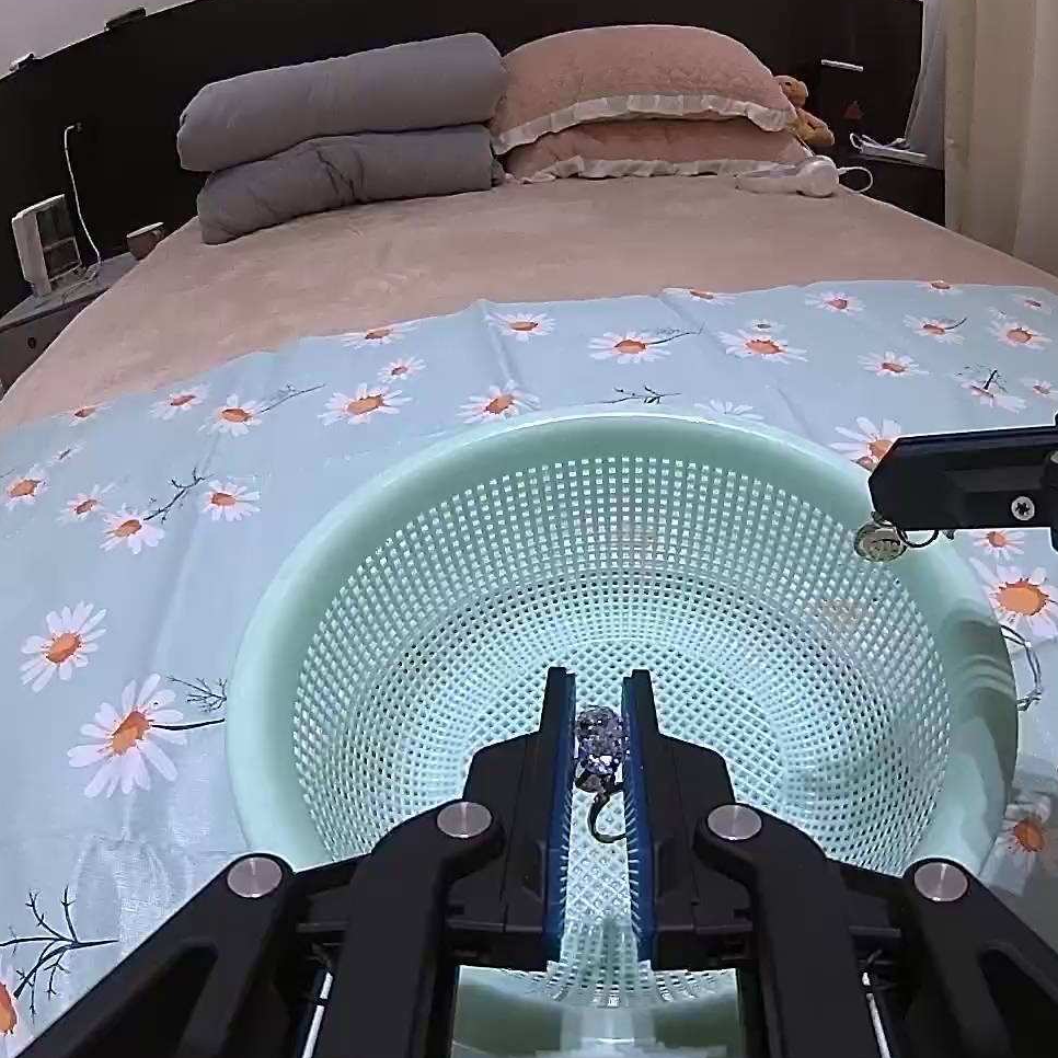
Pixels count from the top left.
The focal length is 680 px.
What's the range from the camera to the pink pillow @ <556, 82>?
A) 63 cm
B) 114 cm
B
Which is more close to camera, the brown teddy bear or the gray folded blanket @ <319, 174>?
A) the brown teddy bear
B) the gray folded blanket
B
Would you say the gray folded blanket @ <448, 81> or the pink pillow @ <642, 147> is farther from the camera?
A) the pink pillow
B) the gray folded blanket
A
